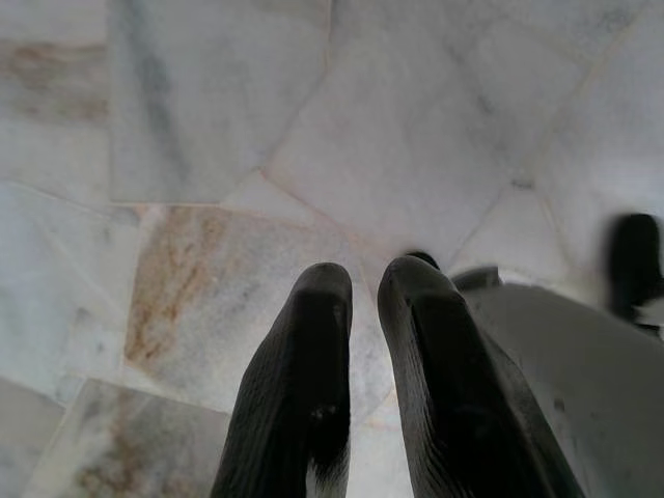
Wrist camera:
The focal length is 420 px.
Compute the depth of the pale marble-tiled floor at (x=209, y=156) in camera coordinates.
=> 669 mm
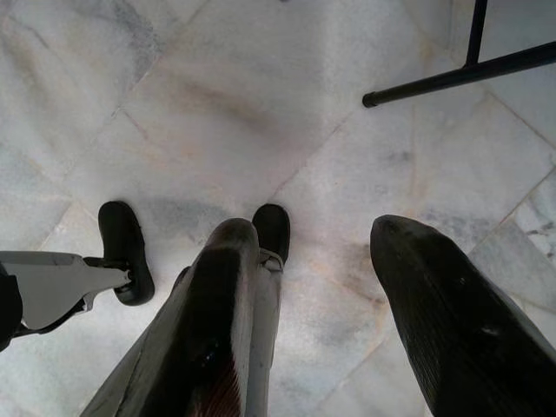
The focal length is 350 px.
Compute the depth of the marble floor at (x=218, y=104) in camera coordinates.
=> 630 mm
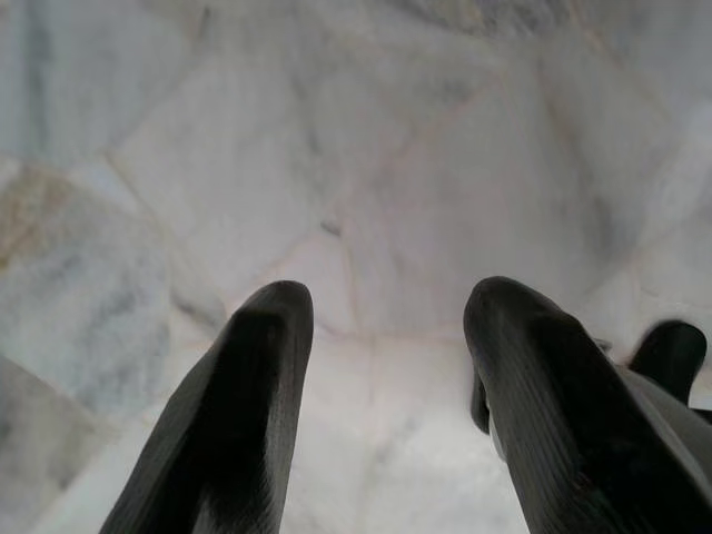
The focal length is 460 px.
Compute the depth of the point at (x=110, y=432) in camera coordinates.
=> 768 mm
